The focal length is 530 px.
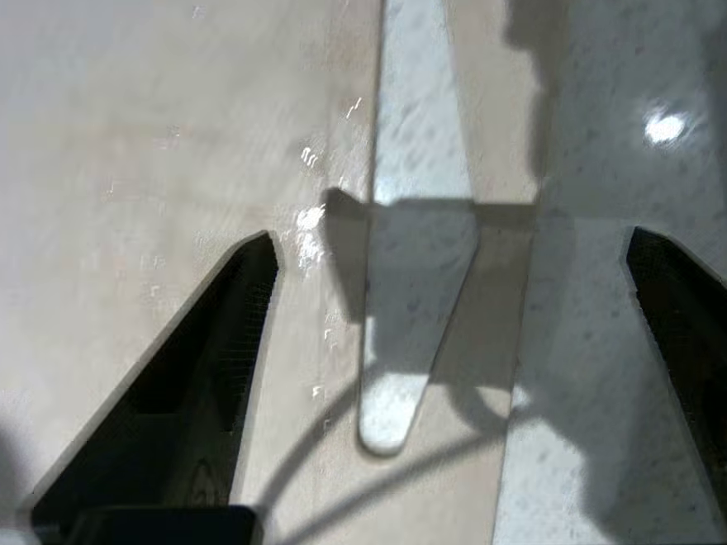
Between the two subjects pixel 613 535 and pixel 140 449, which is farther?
pixel 613 535

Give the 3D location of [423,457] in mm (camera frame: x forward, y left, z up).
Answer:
(180, -21, -63)

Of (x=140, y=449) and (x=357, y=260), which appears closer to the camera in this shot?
(x=140, y=449)

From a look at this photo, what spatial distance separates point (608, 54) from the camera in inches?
5.66

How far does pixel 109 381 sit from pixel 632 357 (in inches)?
6.72

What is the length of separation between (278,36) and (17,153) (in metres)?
0.087

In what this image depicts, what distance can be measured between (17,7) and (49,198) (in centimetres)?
5.5

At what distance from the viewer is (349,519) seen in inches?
7.36

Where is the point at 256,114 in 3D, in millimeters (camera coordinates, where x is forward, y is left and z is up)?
(158, 32, 47)

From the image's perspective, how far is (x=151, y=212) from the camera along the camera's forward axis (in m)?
0.166

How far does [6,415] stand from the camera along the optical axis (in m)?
0.185

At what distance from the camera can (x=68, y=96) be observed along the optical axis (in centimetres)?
16.1

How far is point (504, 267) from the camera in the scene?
16.1 centimetres

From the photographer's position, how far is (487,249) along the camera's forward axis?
0.160 m

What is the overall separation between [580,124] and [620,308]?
0.190ft

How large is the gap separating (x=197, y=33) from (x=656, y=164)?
5.49 inches

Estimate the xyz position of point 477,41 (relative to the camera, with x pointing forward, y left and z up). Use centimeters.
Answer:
(14.8, -3.3, 6.6)

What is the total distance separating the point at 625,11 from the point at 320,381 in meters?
0.145

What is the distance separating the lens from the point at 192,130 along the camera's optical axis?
0.526 feet

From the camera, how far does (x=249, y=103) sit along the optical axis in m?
0.158
